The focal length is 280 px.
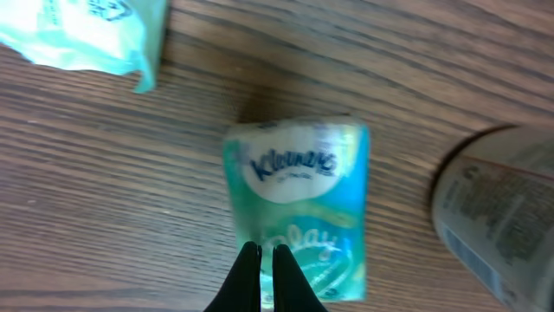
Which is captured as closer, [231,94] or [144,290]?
[231,94]

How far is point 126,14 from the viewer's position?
84 mm

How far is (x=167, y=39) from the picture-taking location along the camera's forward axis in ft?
0.350

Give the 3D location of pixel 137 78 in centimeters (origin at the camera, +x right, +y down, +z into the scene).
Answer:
(-5.4, -3.0, 11.1)

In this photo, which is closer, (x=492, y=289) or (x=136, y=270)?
(x=492, y=289)

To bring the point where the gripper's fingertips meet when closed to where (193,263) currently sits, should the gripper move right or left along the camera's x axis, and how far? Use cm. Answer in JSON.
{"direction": "left", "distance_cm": 4.0}

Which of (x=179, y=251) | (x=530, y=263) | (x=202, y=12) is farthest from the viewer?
(x=179, y=251)

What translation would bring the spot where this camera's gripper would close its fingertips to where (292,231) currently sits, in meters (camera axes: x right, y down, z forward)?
(0.006, -0.007, 0.005)

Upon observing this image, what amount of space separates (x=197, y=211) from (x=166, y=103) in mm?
50

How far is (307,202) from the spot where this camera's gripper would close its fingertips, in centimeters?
2.2

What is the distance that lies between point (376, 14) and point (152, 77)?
0.281ft

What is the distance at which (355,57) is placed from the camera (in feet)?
0.363

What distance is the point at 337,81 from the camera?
113mm

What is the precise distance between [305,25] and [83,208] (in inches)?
4.93

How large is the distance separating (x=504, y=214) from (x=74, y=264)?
0.594ft

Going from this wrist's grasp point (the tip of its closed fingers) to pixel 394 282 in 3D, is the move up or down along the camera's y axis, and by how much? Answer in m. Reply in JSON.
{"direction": "down", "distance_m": 0.031}

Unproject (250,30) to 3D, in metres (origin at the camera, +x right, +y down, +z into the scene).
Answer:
(-0.009, -0.047, 0.107)

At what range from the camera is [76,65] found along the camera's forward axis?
103 millimetres

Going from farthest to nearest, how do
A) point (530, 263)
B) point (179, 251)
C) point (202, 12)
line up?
point (179, 251), point (202, 12), point (530, 263)

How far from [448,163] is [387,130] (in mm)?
34

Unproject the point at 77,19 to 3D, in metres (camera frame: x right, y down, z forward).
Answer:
(-0.060, -0.041, 0.084)

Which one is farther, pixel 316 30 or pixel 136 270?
pixel 136 270

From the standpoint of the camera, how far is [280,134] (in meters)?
0.093

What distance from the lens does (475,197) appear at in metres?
0.102

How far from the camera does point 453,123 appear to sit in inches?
4.73

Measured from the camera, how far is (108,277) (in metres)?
0.139

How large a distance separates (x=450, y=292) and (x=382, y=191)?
2.93 inches
